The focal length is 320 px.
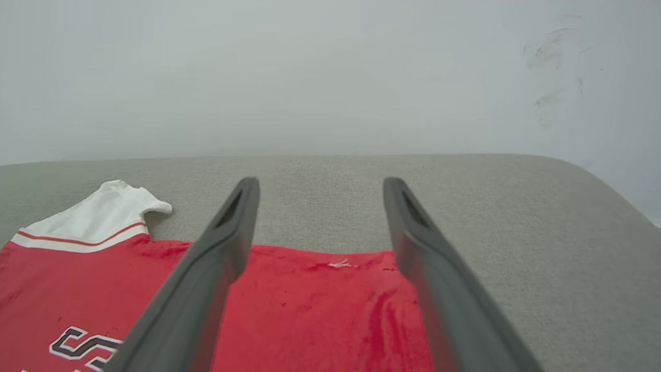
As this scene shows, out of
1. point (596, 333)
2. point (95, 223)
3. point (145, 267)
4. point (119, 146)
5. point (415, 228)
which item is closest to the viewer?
point (415, 228)

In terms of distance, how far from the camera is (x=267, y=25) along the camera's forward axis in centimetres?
54.1

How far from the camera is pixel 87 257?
307 millimetres

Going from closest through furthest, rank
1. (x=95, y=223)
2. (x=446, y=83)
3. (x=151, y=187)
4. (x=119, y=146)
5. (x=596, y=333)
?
(x=596, y=333) < (x=95, y=223) < (x=151, y=187) < (x=446, y=83) < (x=119, y=146)

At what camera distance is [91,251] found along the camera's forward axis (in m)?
0.314

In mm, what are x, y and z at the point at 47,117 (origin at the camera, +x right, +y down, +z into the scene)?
(-677, -163, 693)

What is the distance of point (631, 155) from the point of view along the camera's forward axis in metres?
0.626

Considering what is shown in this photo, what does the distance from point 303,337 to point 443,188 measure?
0.246 meters

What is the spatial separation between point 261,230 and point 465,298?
0.287m

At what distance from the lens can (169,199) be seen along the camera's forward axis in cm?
39.5

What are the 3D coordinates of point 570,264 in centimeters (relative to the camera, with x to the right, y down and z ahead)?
(21.3, 7.0, 28.4)

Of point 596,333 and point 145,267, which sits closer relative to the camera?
point 596,333

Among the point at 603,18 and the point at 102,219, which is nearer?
the point at 102,219

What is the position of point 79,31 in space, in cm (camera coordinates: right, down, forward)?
(-50.0, -30.8, 57.0)

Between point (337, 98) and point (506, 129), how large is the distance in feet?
1.103

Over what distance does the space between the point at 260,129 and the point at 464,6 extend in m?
0.436

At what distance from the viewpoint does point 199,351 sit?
63 mm

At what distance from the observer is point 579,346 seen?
8.89 inches

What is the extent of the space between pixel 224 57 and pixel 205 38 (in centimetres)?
4.7

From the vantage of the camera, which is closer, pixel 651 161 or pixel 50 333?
pixel 50 333

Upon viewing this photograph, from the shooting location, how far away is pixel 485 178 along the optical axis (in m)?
0.406

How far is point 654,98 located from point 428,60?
424 millimetres

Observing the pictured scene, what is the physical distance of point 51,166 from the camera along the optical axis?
525 mm
